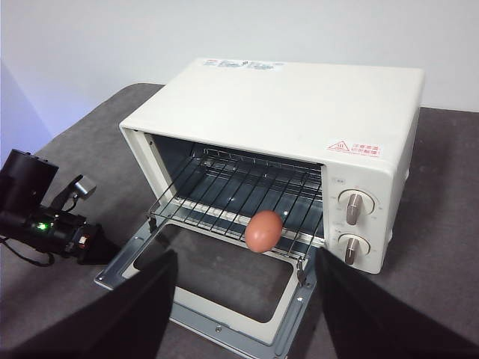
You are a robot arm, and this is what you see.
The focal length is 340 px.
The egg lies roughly 312 millimeters from the fingertips.
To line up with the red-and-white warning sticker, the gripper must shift right.
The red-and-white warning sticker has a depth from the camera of 346 millimeters.
